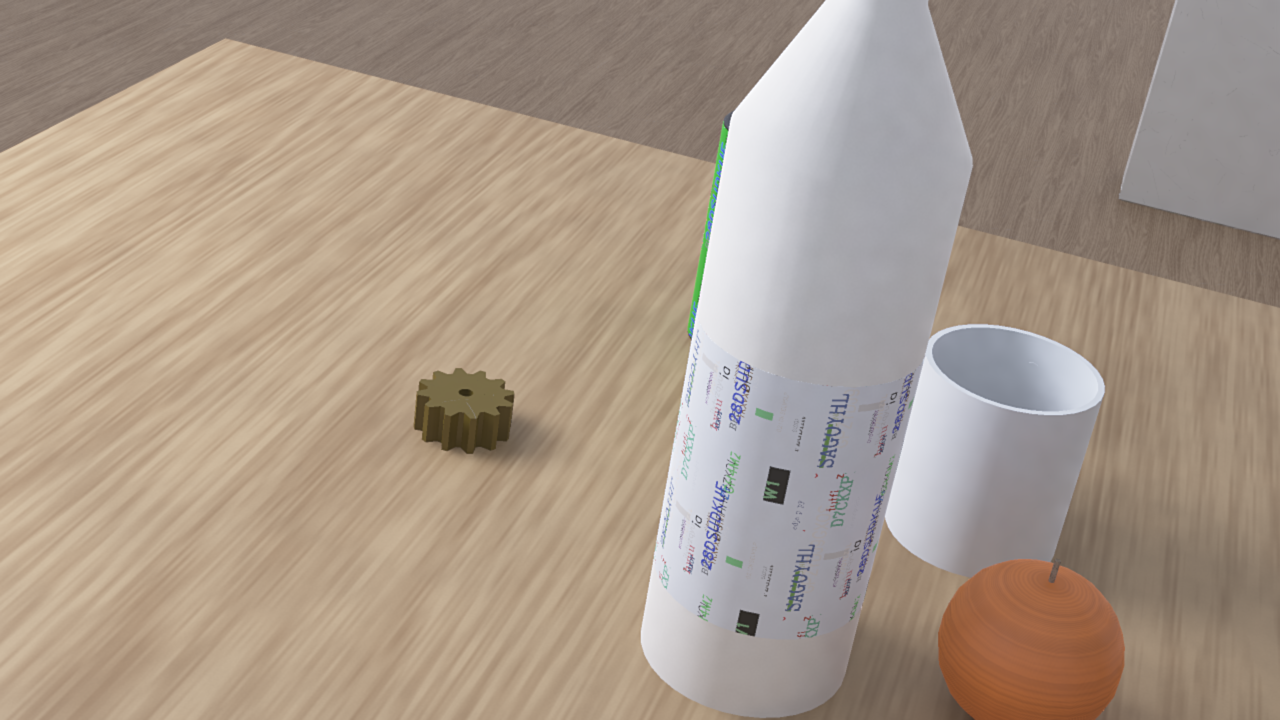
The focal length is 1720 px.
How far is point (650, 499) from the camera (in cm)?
82.1
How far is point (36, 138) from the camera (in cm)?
108.1
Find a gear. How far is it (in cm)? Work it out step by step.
Pixel: (463, 410)
Edges: (415, 405), (511, 416)
Size in pixels = √((511 - 415)² + (416 - 405)²) = 97 px
Actual size ≈ 4.7 cm
Distance = focal length × actual size / size in pixels = 1720 × 4.7 / 97 = 83.3 cm
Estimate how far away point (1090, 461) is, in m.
0.911
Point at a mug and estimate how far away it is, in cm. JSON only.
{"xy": [991, 453], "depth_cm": 77.0}
